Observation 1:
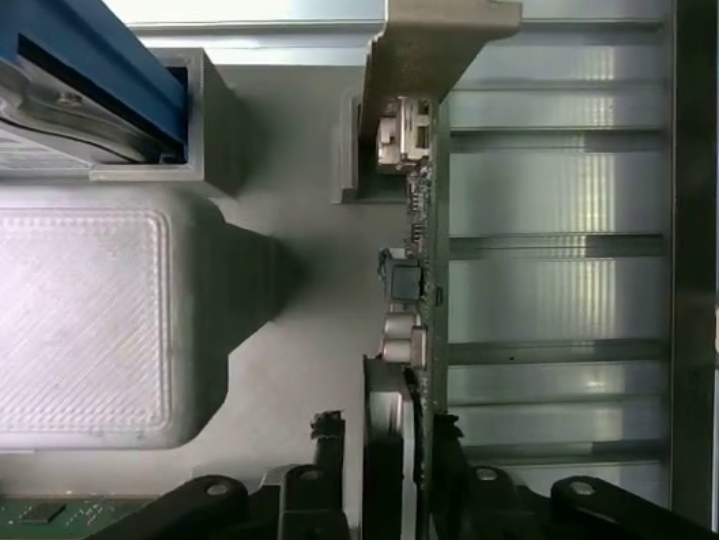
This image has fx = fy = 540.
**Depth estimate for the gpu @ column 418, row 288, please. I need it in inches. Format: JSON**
{"result_in": 5.0}

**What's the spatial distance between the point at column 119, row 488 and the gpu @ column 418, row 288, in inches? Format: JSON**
{"result_in": 5.7}

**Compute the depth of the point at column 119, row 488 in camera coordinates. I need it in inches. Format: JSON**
{"result_in": 7.6}

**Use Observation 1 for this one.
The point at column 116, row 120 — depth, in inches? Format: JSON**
{"result_in": 4.8}

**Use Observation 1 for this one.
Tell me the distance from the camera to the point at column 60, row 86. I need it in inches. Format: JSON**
{"result_in": 3.8}

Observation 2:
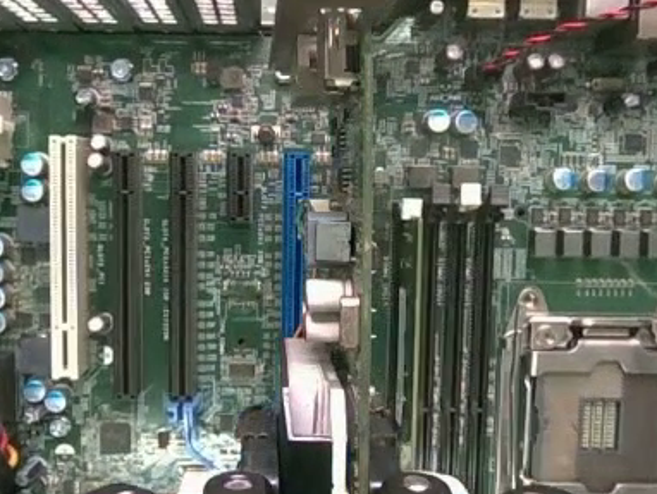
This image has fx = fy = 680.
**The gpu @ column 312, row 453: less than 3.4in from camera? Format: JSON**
{"result": false}

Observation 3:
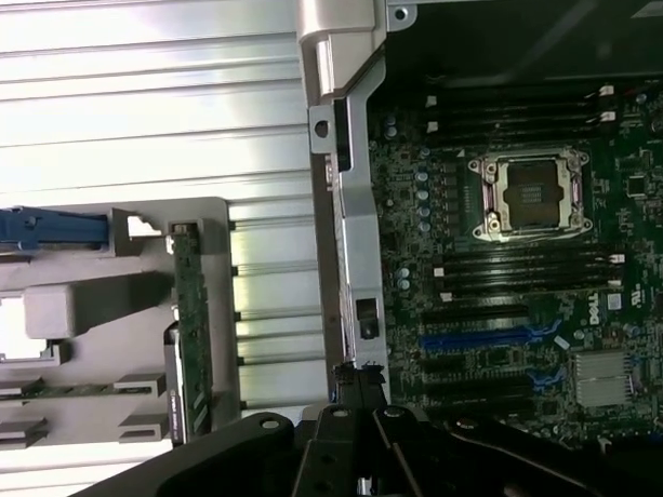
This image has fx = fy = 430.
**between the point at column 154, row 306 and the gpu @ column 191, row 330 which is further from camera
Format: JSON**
{"result": "point at column 154, row 306"}

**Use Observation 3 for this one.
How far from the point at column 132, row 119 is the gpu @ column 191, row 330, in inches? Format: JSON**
{"result_in": 7.6}

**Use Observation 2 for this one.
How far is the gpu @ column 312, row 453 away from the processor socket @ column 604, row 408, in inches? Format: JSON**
{"result_in": 7.0}

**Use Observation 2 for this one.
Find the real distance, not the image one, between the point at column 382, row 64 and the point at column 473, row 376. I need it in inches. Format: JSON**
{"result_in": 4.7}

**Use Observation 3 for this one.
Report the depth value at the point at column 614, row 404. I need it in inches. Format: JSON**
{"result_in": 13.9}

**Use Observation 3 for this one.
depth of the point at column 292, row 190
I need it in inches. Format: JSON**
{"result_in": 14.4}

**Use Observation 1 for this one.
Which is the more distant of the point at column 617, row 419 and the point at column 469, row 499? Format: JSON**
{"result": "point at column 617, row 419"}

